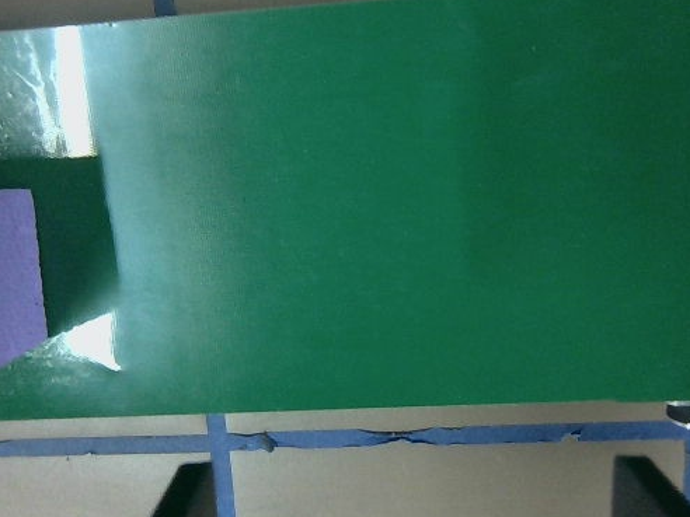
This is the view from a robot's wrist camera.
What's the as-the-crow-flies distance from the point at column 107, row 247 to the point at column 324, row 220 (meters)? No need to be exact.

Just about 0.08 meters.

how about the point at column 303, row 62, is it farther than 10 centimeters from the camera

Yes.

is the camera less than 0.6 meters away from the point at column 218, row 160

Yes.

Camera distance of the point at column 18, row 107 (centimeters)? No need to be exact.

Roughly 24 centimeters.

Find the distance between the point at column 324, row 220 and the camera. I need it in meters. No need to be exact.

Approximately 0.24 meters.

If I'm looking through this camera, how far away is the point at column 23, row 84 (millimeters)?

238 millimeters or so.

